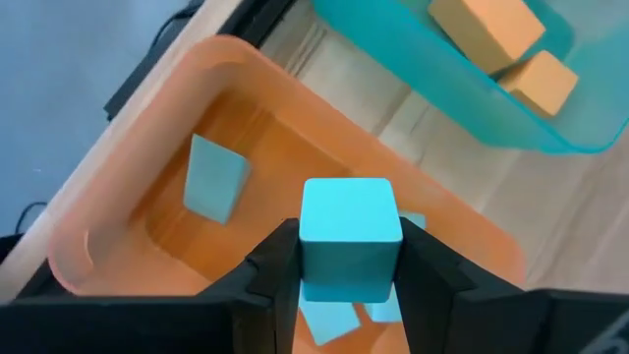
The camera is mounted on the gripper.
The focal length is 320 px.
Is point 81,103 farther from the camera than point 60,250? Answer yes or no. Yes.
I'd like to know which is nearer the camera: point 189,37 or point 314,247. Point 314,247.
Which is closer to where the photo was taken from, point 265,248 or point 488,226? Point 265,248.
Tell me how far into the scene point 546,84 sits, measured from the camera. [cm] 18.8 cm.
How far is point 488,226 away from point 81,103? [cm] 124.0 cm.
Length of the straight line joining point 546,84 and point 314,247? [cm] 18.6 cm.
